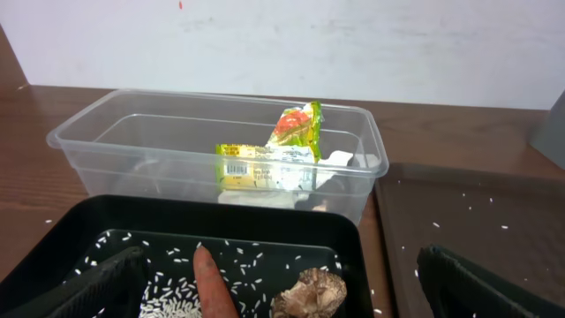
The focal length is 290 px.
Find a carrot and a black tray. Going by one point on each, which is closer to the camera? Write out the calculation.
Carrot: pixel (208, 294), depth ~ 22.6 cm
Black tray: pixel (175, 224), depth ~ 29.0 cm
Comparison: 22.6 < 29.0
Answer: carrot
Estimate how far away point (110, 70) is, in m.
0.586
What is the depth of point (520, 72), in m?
0.580
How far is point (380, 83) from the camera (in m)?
0.596
